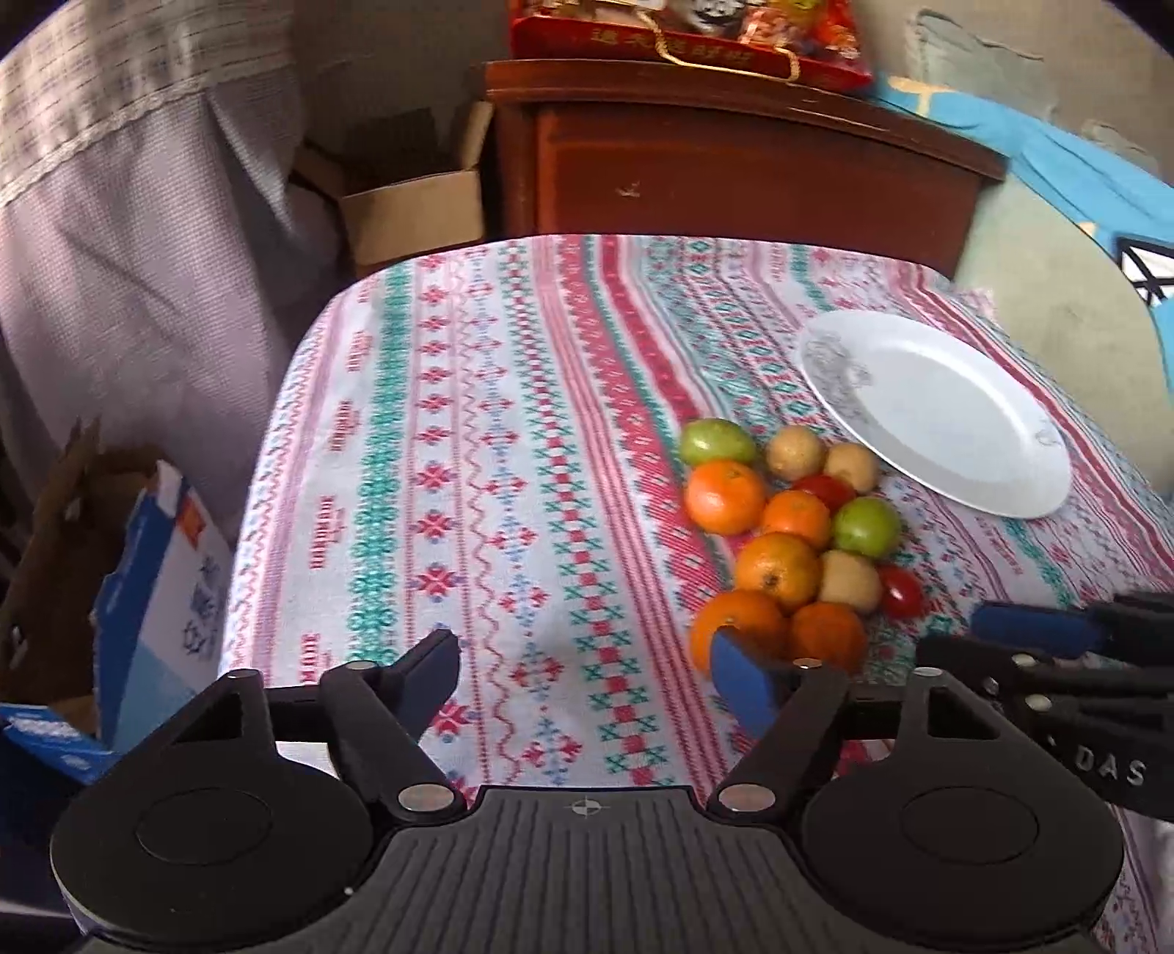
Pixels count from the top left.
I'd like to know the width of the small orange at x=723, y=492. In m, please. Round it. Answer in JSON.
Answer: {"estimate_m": 0.03}
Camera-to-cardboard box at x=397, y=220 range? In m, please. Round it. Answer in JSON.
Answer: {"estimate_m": 0.42}
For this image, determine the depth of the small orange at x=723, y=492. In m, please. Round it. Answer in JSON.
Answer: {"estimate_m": 0.21}
